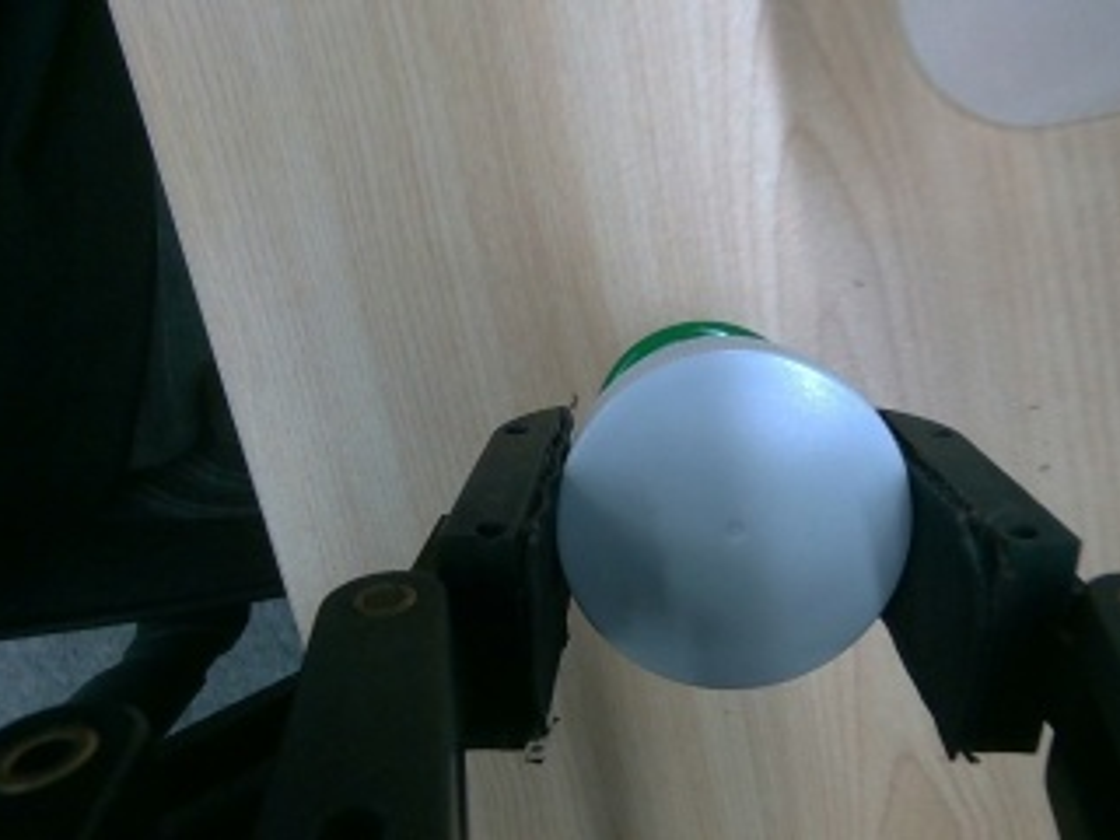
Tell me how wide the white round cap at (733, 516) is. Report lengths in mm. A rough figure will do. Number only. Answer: 40
